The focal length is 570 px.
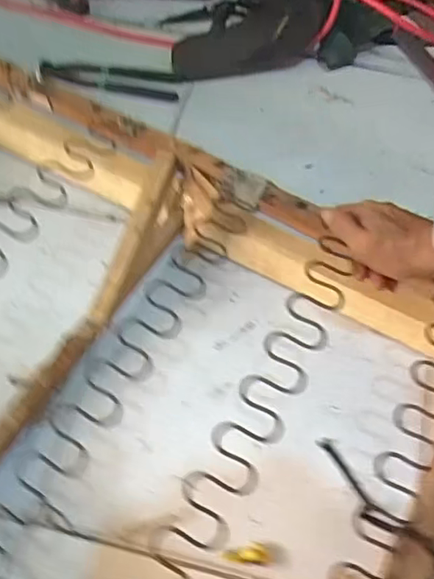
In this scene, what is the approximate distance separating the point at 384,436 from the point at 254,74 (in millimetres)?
606

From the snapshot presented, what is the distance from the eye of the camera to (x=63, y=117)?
0.727 m

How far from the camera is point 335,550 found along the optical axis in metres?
0.572

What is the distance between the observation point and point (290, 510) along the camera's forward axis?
0.592m

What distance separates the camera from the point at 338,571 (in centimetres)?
55.5

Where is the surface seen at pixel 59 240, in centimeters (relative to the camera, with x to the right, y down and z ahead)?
(-21.0, -6.4, 76.0)

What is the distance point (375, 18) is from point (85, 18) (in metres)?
0.475

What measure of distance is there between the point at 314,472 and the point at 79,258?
403mm

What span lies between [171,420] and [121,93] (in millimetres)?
535

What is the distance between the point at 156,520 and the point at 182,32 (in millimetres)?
797

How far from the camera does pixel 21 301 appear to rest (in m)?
0.719

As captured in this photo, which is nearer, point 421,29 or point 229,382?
point 229,382

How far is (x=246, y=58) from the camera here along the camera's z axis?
37.60 inches

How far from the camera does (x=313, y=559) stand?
22.33 inches

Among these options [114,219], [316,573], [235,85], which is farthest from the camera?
[235,85]

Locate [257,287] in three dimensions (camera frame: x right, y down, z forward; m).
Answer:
(0.052, -0.001, 0.737)

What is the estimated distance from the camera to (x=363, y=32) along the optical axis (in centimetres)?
95.3

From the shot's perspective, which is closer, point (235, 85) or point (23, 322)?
point (23, 322)

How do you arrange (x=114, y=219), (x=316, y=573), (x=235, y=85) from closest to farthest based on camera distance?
(x=316, y=573)
(x=114, y=219)
(x=235, y=85)

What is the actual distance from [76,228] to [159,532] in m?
0.407

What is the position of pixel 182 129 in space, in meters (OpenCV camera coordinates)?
(-0.054, -0.239, 0.878)

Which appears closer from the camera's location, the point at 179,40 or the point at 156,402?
the point at 156,402

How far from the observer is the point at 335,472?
61.5 centimetres
